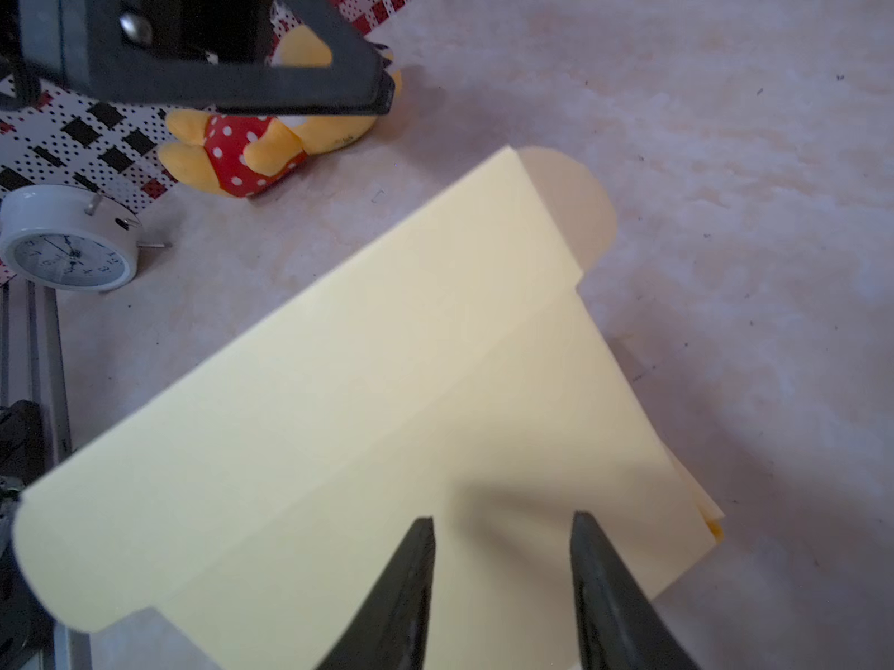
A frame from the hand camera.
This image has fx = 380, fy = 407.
Prompt: Excluding the object nearer the right edge of the view, which one remains, the clock or the plush toy?
[A] the clock
[B] the plush toy
Response: A

Prompt: Moving the center of a region of interest from the clock over to the plush toy, is the horizontal move to the right or left?
[A] right
[B] left
Response: A

